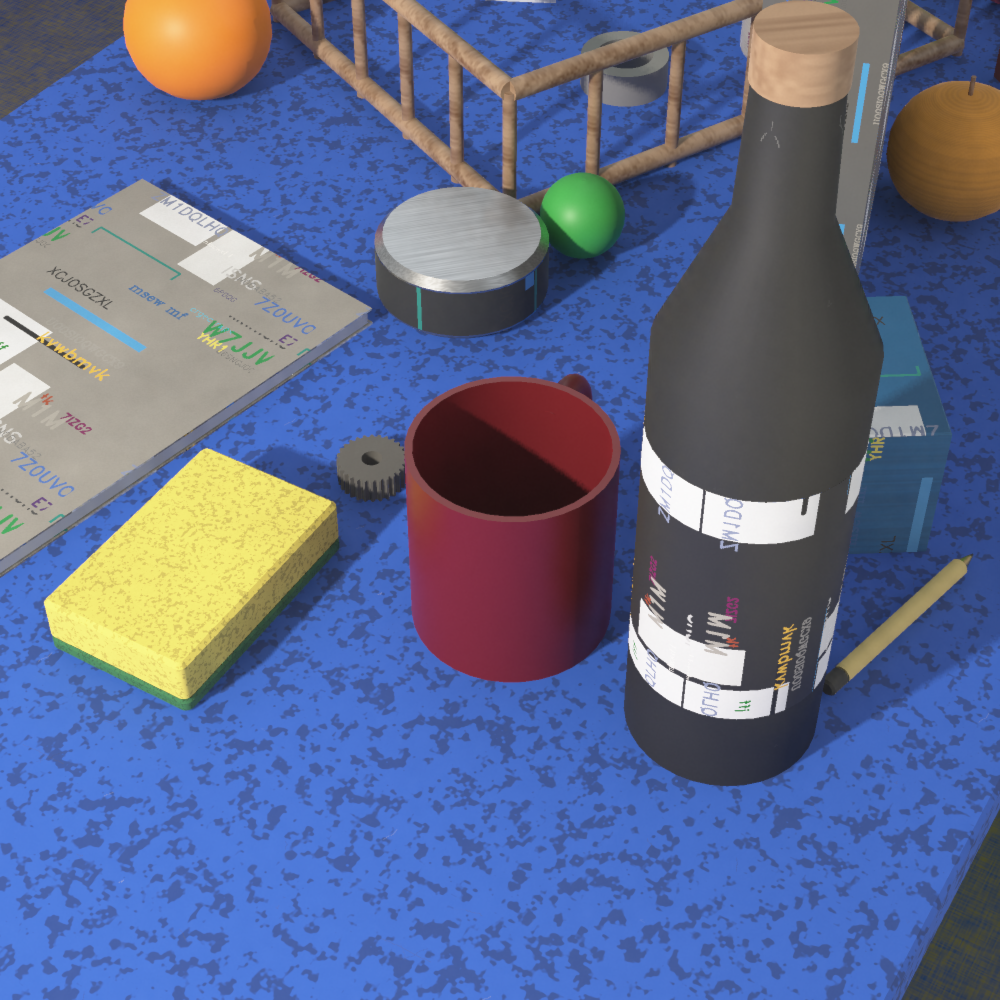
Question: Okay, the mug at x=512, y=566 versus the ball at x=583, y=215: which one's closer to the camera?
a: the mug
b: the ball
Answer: a

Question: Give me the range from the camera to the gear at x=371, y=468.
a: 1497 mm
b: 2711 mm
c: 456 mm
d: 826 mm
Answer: d

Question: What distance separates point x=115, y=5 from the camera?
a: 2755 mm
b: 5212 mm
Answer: a

